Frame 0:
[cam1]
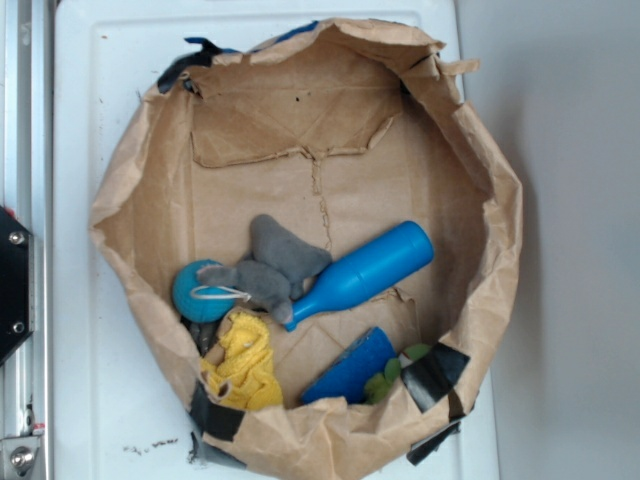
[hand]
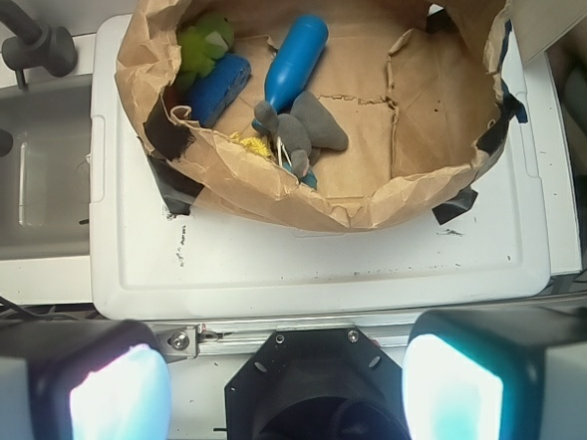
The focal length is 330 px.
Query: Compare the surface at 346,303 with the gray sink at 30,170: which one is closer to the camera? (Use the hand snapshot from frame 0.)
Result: surface at 346,303
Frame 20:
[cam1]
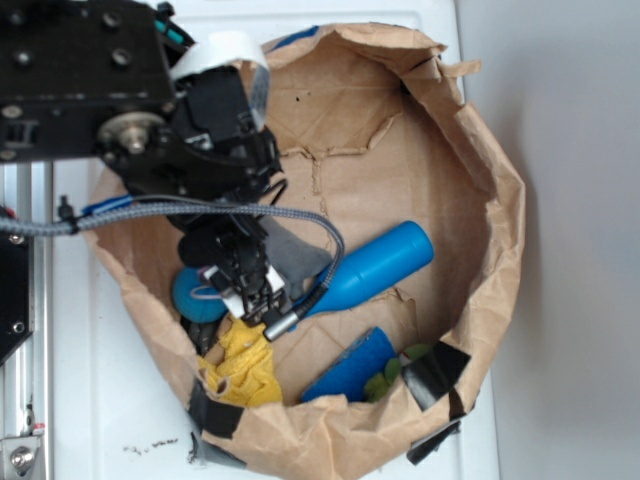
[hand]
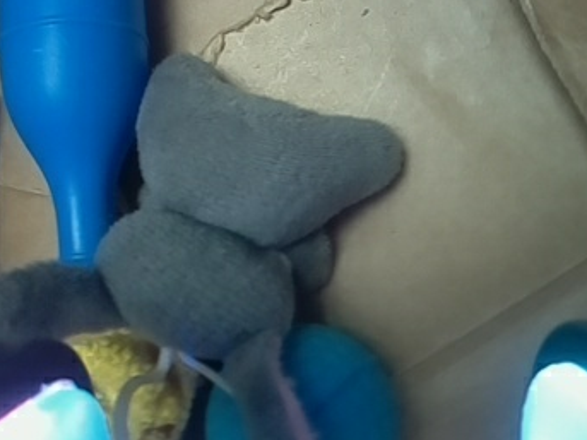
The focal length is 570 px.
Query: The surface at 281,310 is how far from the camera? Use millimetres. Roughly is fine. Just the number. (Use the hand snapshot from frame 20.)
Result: 106
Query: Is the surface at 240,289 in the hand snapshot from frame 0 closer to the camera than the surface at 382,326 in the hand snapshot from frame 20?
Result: no
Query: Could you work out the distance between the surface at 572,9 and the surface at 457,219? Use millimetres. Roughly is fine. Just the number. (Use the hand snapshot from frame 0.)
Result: 192
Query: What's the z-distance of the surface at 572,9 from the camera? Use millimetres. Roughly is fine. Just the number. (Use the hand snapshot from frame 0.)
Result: 236
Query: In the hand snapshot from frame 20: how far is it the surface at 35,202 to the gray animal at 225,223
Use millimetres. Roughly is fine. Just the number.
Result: 69
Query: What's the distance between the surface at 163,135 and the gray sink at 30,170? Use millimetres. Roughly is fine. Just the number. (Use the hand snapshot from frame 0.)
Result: 274
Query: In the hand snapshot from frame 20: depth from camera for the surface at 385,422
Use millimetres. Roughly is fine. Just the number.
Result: 113
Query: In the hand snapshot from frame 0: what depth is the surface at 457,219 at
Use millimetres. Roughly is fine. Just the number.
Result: 291
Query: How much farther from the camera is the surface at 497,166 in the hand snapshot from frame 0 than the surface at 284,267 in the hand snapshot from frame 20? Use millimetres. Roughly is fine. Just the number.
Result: 183
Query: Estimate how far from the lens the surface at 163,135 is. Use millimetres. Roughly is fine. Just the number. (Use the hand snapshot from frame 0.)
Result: 167
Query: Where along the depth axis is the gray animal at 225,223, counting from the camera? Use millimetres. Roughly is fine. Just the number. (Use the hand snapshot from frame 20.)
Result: 108
